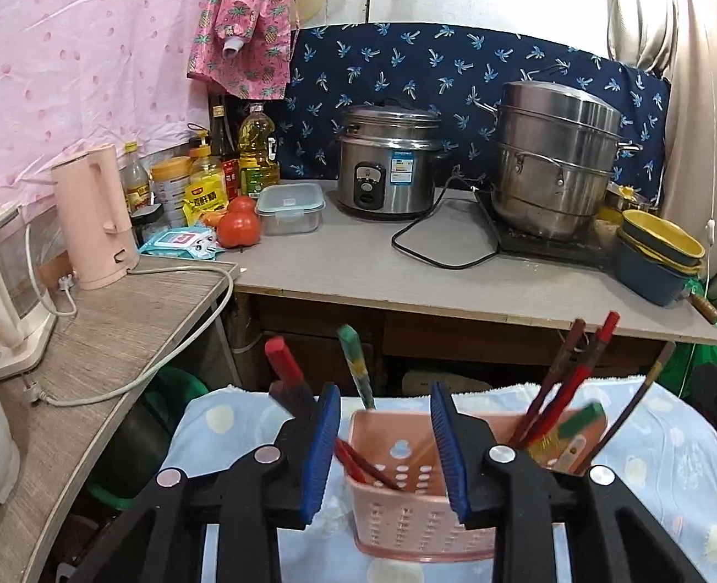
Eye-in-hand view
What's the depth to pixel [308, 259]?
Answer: Roughly 24.3in.
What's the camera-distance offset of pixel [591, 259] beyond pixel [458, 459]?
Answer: Looks like 21.1in.
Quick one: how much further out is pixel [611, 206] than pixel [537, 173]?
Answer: Roughly 4.2in farther from the camera.
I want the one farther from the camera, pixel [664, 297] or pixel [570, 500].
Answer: The farther one is pixel [664, 297].
